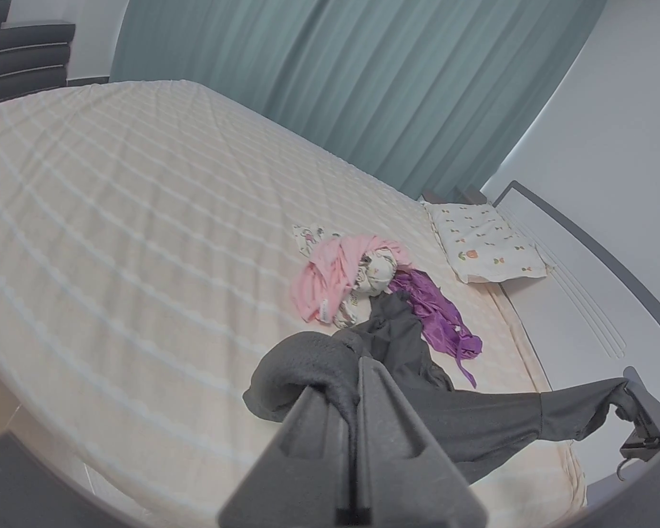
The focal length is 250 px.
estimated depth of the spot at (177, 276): 0.385m
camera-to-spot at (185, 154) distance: 0.633m
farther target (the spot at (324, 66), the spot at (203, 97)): The spot at (324, 66)
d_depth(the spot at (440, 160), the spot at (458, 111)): 0.231m
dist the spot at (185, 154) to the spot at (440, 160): 1.565m
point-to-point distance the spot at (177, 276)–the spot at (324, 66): 1.581m
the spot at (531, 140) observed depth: 1.158m
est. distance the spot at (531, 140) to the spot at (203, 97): 1.982m
